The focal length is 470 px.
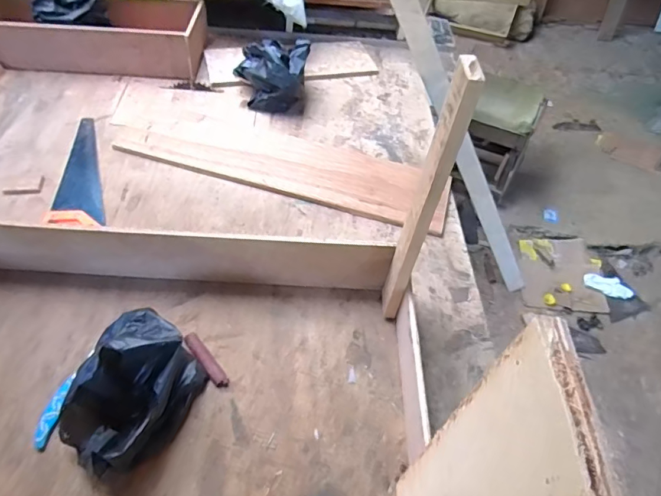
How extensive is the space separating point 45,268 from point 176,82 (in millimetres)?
606

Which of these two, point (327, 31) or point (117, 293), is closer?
point (117, 293)

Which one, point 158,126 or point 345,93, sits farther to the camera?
point 345,93

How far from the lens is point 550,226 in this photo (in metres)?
1.987

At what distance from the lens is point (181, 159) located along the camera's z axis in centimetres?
101.6

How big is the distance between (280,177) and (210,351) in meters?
0.406

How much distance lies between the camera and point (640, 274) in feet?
6.179

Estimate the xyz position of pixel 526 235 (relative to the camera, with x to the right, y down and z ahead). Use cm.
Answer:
(83.3, -5.2, 199.4)

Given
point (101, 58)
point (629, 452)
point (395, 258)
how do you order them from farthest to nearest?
point (629, 452)
point (101, 58)
point (395, 258)

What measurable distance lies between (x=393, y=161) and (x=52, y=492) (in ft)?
2.827

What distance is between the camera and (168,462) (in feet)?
2.101

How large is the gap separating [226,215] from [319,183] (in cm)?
20.7

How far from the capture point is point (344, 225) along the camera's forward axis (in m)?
0.940

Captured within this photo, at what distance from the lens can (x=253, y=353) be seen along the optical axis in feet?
2.477

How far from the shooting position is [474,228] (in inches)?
77.50

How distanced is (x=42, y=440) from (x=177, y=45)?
0.885m

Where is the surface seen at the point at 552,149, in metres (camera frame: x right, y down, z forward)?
(1.100, -0.490, 2.322)

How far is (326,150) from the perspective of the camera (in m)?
1.078

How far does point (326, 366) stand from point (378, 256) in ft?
0.647

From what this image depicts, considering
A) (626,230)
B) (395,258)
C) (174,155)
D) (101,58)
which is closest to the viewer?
(395,258)

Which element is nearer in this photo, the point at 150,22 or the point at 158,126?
the point at 158,126

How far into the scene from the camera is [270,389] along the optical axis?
2.366 feet

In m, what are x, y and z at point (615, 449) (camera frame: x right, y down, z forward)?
(0.883, 0.624, 1.463)
